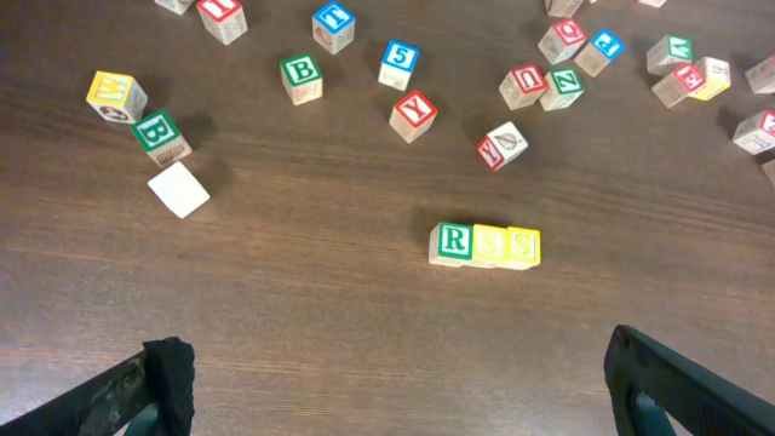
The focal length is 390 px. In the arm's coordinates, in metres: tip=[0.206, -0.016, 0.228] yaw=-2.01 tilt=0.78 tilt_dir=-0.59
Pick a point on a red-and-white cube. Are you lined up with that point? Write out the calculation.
Red-and-white cube: pixel (413, 115)
Going straight down, the gripper lands at: (344, 348)
Offset right in the picture ≈ 0.053 m
Offset up in the picture ≈ 0.204 m
Picture right, in the arm's axes = (cos(yaw), sin(yaw)) = (cos(-2.01), sin(-2.01)) = (-0.425, -0.905)
Picture up, in the arm's axes = (-sin(yaw), cos(yaw)) = (0.905, -0.425)
Move = offset right · picture right + offset up · picture up = 0.053 · (-0.425, -0.905) + 0.204 · (0.905, -0.425) = (0.162, -0.135) m
Target = tip + move = (0.206, -0.016) + (0.162, -0.135) = (0.368, -0.151) m
Distance to move = √(0.162² + (-0.135)²) = 0.211 m
Lined up (within 0.02 m)? 0.211 ≥ 0.02, so no
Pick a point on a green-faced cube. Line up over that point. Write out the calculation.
Green-faced cube: pixel (158, 133)
Going straight down, the gripper lands at: (344, 348)
Offset right in the picture ≈ -0.161 m
Offset up in the picture ≈ 0.166 m
Picture right, in the arm's axes = (cos(yaw), sin(yaw)) = (cos(-2.01), sin(-2.01)) = (-0.425, -0.905)
Picture up, in the arm's axes = (-sin(yaw), cos(yaw)) = (0.905, -0.425)
Move = offset right · picture right + offset up · picture up = -0.161 · (-0.425, -0.905) + 0.166 · (0.905, -0.425) = (0.219, 0.075) m
Target = tip + move = (0.206, -0.016) + (0.219, 0.075) = (0.425, 0.059) m
Distance to move = √(0.219² + 0.075²) = 0.231 m
Lined up before moving (within 0.02 m)? 0.231 ≥ 0.02, so no
